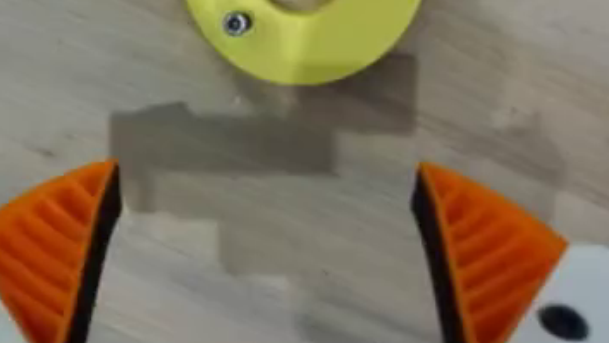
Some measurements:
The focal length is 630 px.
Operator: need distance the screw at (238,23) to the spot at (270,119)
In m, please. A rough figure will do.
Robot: roughly 0.05 m
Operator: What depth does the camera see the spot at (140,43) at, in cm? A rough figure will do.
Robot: roughly 25 cm
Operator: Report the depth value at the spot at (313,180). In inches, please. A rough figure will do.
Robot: roughly 11 in
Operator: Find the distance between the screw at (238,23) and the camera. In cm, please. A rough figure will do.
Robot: roughly 23 cm
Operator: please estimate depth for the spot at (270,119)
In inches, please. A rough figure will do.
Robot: roughly 10 in
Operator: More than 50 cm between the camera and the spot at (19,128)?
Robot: no
